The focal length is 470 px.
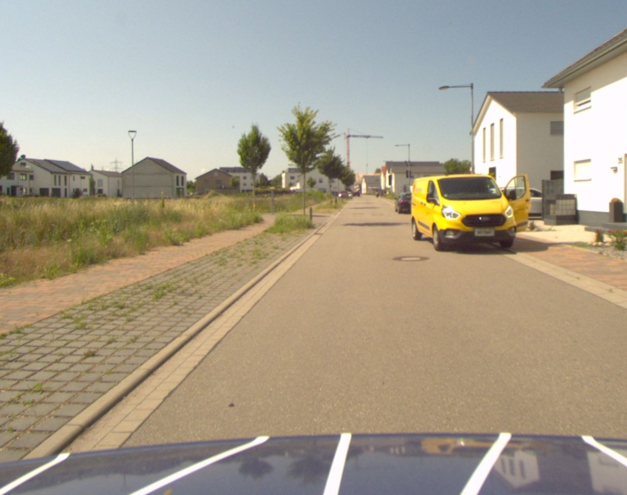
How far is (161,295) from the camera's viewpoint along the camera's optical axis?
25.7 ft

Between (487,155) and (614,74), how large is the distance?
15271 mm

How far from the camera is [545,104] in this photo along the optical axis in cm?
2433

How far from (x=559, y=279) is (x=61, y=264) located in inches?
363

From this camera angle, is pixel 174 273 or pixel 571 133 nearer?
pixel 174 273

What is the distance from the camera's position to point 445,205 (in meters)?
11.5

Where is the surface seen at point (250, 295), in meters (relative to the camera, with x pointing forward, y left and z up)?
(8.06, 1.00, -0.78)

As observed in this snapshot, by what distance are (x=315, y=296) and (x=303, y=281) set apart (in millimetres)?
1351

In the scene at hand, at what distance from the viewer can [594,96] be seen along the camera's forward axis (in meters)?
15.7

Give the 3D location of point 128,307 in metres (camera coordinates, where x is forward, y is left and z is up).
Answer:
(7.21, 2.64, -0.84)

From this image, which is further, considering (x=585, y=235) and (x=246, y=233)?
(x=246, y=233)

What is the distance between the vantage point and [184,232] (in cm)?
1553

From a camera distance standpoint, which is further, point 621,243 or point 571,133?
point 571,133

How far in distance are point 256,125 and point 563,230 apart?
69.8 ft

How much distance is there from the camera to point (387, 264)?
430 inches

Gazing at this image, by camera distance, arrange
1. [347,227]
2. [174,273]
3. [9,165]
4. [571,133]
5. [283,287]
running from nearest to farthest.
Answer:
[283,287] < [174,273] < [571,133] < [347,227] < [9,165]

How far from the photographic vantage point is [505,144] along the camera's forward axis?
1005 inches

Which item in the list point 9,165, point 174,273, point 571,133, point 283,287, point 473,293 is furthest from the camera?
point 9,165

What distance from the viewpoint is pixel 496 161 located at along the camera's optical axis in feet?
90.2

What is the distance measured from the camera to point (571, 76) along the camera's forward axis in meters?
16.4

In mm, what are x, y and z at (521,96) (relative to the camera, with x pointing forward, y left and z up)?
(26201, -12382, 8879)

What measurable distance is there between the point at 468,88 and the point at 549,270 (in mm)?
14342

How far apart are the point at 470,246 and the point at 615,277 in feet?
11.3
